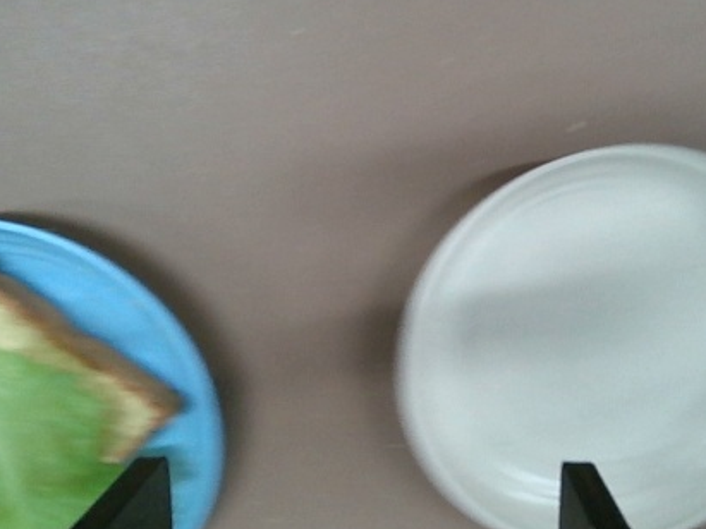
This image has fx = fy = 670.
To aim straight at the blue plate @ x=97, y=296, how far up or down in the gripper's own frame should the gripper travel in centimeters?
Should be 1.8cm up.
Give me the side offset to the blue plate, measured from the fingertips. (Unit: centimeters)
Roughly 12.7cm to the left.
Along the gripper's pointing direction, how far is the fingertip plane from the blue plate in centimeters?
12.9cm or so.
